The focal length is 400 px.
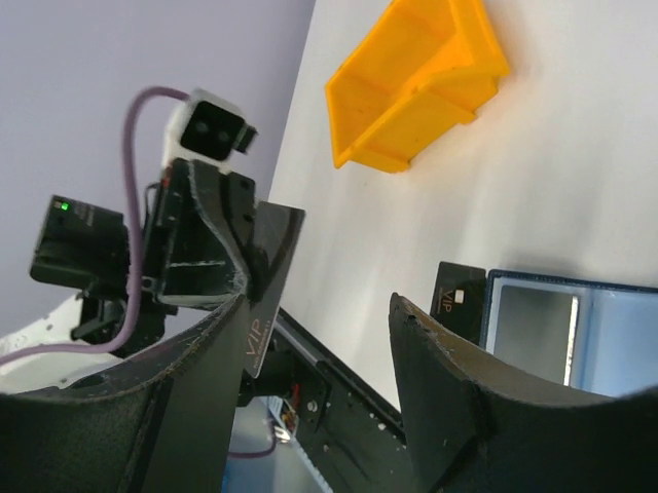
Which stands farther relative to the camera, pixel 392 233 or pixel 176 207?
pixel 392 233

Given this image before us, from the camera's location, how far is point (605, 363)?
24.9cm

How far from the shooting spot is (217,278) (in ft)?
0.764

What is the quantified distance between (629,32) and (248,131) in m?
0.281

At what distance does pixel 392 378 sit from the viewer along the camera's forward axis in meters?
0.422

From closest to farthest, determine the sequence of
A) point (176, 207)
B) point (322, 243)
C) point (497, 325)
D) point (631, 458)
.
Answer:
point (631, 458) → point (176, 207) → point (497, 325) → point (322, 243)

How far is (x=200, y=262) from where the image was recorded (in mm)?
249

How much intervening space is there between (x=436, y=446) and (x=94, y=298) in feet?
1.210

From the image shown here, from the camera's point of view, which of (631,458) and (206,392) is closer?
(631,458)

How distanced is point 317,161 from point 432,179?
253 mm

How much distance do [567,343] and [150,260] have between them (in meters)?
0.286

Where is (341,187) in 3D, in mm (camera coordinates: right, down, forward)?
(18, -86, 558)

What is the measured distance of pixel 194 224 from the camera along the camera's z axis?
27.0 cm

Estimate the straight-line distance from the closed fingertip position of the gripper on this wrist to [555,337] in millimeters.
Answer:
208

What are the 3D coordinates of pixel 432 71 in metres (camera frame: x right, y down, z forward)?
(0.113, -0.195, 0.437)

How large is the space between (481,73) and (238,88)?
543 millimetres

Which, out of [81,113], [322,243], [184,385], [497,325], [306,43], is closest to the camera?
[184,385]

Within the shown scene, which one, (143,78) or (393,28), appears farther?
(143,78)

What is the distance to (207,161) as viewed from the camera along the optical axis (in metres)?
0.308

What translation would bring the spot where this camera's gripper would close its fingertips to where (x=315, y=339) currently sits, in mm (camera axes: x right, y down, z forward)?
(-15, 104, 411)

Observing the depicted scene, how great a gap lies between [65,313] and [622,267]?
0.459m

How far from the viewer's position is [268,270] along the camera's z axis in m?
0.206

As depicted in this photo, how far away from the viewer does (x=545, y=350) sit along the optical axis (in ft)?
0.916

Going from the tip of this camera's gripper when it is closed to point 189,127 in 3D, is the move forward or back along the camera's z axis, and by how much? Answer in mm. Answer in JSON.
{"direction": "forward", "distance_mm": 142}

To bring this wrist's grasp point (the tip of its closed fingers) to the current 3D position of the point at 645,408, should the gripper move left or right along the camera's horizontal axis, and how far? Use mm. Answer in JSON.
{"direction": "right", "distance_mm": 33}

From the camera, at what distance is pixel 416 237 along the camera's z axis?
42.1 cm

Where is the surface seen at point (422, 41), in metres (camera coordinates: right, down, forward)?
(0.098, -0.220, 0.422)
